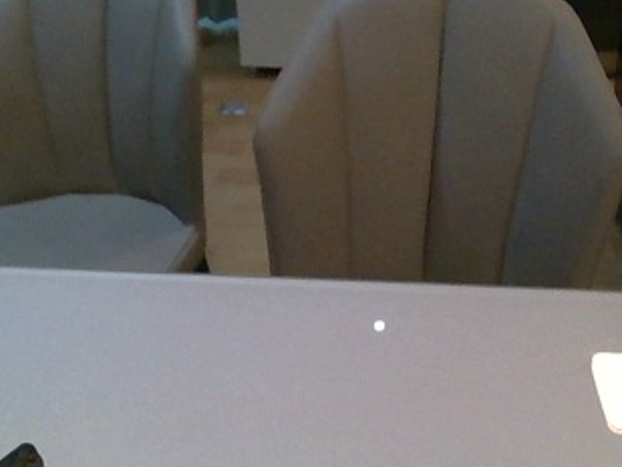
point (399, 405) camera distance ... 64 centimeters
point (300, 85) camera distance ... 99 centimeters
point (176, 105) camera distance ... 121 centimeters
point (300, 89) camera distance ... 99 centimeters
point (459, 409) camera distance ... 64 centimeters
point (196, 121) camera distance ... 123 centimeters
